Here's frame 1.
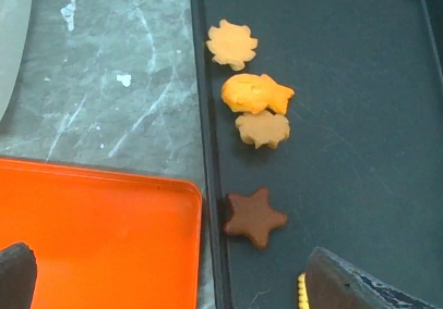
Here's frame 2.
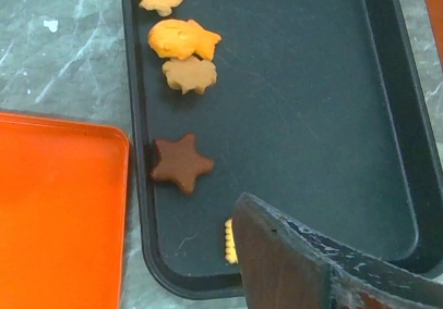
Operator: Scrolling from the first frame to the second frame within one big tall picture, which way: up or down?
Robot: down
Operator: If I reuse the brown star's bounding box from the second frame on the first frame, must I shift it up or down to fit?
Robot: down
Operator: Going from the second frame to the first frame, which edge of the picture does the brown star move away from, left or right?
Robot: left
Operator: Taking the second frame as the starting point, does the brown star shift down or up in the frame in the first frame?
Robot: down
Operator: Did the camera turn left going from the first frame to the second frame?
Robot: no
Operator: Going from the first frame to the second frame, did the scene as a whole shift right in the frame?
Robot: no
